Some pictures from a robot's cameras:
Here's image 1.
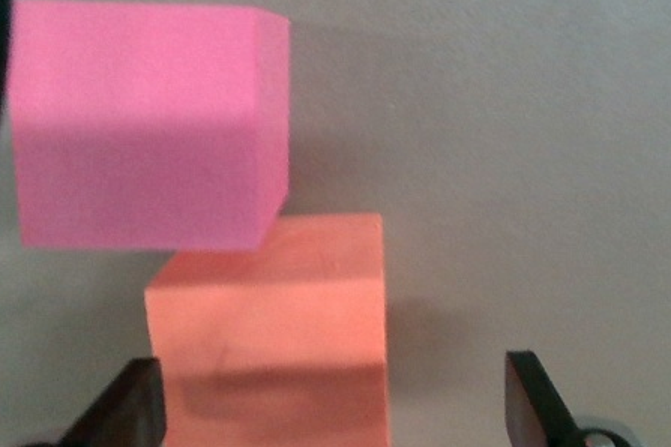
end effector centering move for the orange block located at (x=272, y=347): left: 2.0 cm, then up: 1.4 cm
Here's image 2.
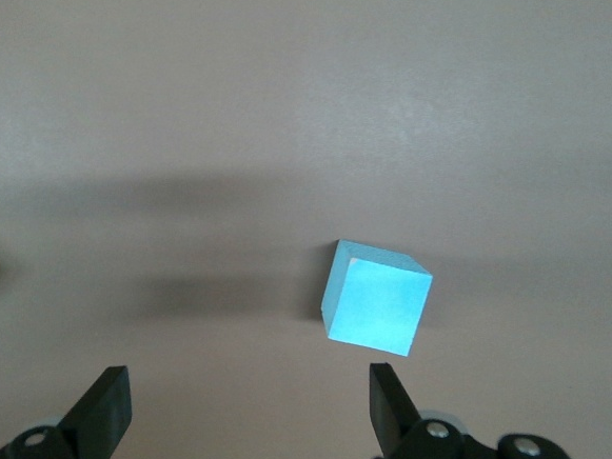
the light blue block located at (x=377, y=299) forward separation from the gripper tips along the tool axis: 11.5 cm
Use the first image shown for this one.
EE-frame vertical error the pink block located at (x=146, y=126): up: 7.2 cm
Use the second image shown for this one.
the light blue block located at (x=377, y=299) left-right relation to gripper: right
